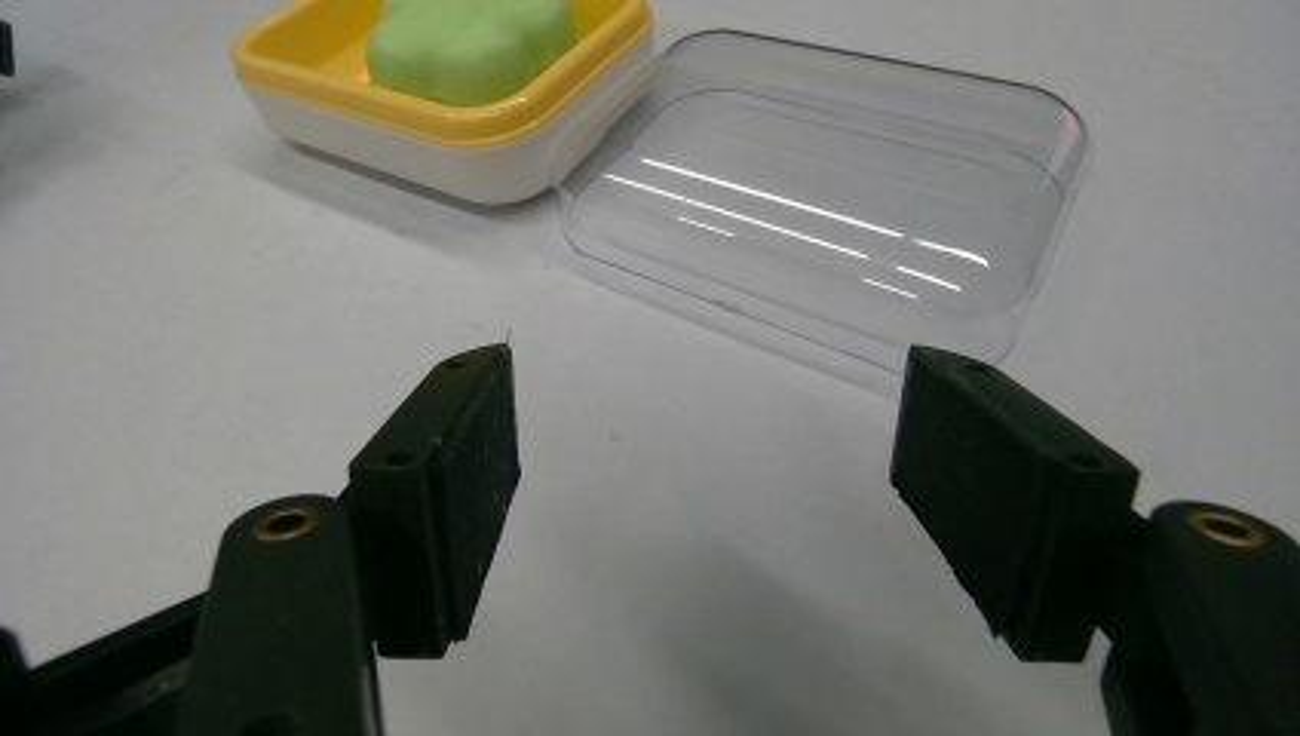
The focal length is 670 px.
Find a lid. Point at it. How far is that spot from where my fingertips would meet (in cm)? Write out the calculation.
Where the fingertips would meet: pixel (701, 406), depth ~ 11.2 cm
Lid: pixel (823, 191), depth ~ 19.9 cm
Ahead = object depth - fingertip depth = 19.9 - 11.2 = 8.7 cm
Right of the fingertips ~ 4.3 cm
Down from the fingertips ~ -5.9 cm
Total distance = sqrt(ahead**2 + right**2 + down**2) = sqrt(8.7**2 + 4.3**2 + (-5.9)**2) = 11.4 cm
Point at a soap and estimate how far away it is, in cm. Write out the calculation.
Pixel: (458, 53)
Edges: (369, 53), (562, 53)
Apparent size = 562 - 369 = 193 px
True size ~ 5.7 cm
Depth = focal length * true size / apparent size = 670 * 5.7 / 193 = 19.8 cm
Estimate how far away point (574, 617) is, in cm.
13.1
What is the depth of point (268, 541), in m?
0.06
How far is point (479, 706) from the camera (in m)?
0.12
